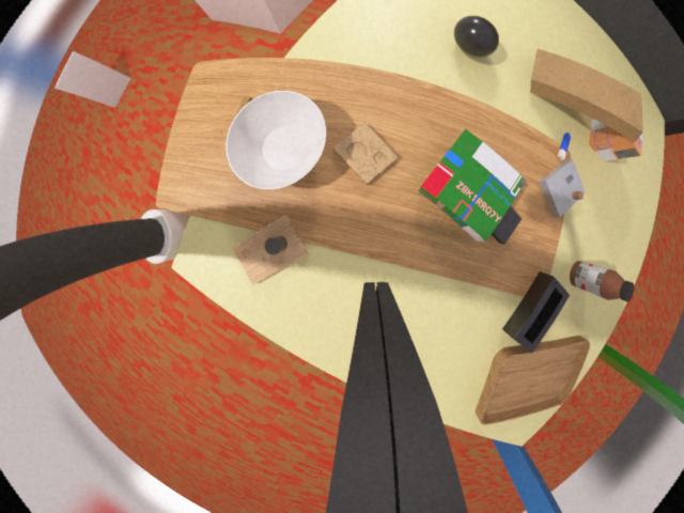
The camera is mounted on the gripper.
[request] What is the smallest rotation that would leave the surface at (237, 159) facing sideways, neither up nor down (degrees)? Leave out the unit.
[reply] 27
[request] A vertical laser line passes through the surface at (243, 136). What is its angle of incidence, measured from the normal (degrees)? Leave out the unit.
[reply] 58
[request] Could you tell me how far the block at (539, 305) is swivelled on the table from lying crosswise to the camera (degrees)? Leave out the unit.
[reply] 57
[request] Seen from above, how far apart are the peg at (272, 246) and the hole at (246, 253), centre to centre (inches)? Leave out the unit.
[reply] 2.0
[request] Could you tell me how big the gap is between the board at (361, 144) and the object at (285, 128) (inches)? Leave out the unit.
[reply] 0.9
